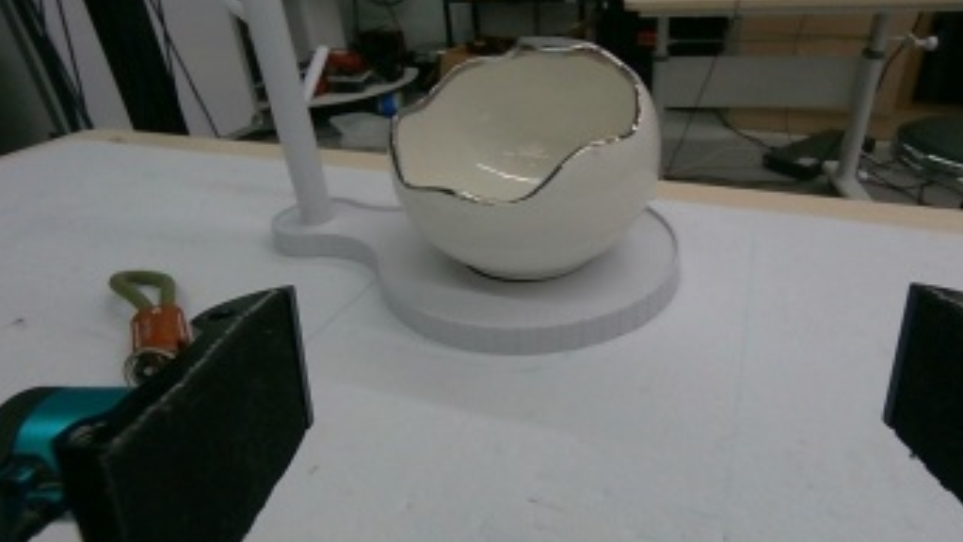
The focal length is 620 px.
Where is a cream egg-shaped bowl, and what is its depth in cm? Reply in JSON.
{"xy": [526, 159], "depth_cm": 35.8}
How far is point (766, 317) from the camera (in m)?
0.301
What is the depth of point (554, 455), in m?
0.232
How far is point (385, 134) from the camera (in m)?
2.744
